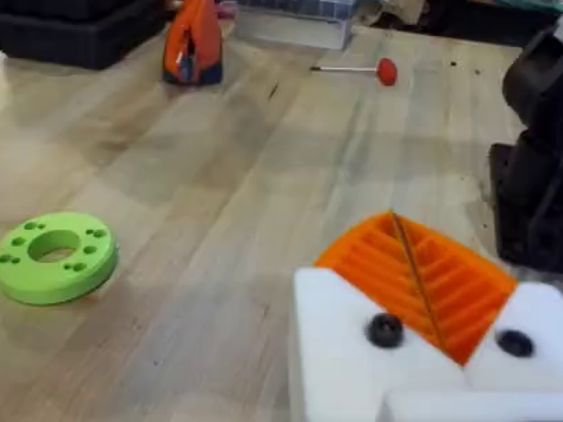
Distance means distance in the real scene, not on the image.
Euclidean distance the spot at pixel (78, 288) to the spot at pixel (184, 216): 12.2 cm
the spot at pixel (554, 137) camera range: 40.6 cm
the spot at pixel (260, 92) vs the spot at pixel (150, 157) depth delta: 14.7 cm
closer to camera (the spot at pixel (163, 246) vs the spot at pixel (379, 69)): the spot at pixel (163, 246)
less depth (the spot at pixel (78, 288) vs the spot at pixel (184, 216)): the spot at pixel (78, 288)
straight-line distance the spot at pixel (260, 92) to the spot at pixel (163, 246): 32.8 cm
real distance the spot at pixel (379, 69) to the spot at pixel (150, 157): 37.4 cm
